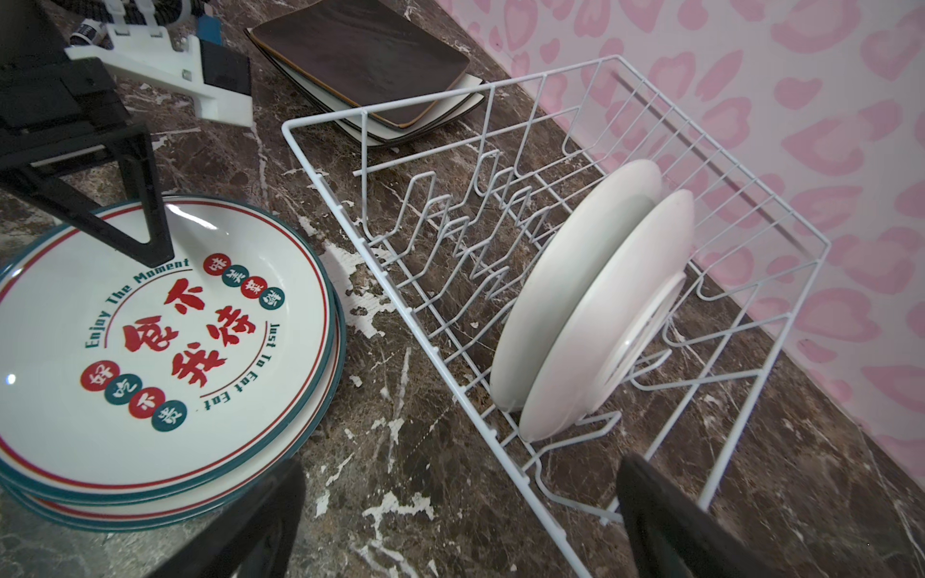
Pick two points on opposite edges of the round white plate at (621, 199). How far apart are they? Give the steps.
Real size ≈ 16.2 cm
Edge pixels: (491, 393), (644, 159)
Apparent size = sqrt((644 - 491)^2 + (393 - 159)^2) = 280 px
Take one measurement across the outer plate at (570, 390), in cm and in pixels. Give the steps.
Real size ≈ 16.9 cm
Edge pixels: (531, 441), (693, 205)
Apparent size = sqrt((693 - 531)^2 + (441 - 205)^2) = 286 px
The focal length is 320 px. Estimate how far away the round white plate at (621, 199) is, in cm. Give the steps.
Depth = focal length * real size / apparent size = 320 * 16.2 / 280 = 18.5 cm
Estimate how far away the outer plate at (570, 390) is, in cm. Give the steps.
Depth = focal length * real size / apparent size = 320 * 16.9 / 286 = 18.9 cm
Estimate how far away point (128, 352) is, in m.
0.220
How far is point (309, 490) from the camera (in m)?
0.225
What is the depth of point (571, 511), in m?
0.267
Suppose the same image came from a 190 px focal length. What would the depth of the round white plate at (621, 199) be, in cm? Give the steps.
Depth = focal length * real size / apparent size = 190 * 16.2 / 280 = 11.0 cm
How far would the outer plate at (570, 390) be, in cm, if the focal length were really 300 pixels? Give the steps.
Depth = focal length * real size / apparent size = 300 * 16.9 / 286 = 17.7 cm
